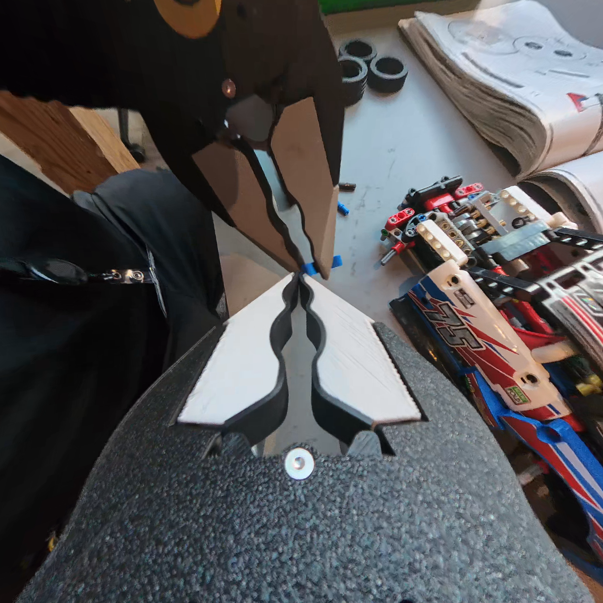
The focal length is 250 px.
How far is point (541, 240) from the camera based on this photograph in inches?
6.19

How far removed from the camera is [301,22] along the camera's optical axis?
0.10 metres

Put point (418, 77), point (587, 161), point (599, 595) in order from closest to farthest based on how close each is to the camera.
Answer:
point (599, 595) → point (587, 161) → point (418, 77)

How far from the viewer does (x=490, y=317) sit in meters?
0.14

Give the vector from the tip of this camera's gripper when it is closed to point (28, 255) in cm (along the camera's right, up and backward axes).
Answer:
(-16.9, 1.4, -0.5)

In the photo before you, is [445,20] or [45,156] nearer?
[445,20]

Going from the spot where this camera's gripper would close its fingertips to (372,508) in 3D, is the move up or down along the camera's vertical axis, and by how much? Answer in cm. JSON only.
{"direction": "down", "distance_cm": 5.1}

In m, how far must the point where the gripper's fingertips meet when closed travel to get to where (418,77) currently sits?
0.31

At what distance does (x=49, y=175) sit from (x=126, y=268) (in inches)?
35.52

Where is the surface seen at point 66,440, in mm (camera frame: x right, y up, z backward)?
(-153, -91, -164)

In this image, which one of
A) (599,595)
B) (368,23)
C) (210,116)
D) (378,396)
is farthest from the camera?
(368,23)

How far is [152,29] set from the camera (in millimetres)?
96

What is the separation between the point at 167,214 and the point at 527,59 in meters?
0.45

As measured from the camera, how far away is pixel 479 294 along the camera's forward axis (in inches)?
5.80

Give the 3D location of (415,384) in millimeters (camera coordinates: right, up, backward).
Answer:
(33, -24, -73)

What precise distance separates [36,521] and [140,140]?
4.845ft

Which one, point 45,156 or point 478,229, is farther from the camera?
point 45,156

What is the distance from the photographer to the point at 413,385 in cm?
7.3

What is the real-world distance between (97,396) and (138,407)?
16.1cm

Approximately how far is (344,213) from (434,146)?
0.410 feet

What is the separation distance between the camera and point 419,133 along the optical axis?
0.852 ft

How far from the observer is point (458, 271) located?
153 mm

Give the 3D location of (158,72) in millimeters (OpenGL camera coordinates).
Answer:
(-58, 94, -103)

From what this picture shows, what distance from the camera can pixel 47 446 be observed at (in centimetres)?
15.5

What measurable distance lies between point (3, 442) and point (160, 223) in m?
0.27

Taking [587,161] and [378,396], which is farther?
[587,161]

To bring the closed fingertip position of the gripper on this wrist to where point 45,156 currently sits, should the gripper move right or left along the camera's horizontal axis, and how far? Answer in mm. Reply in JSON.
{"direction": "left", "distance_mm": 726}
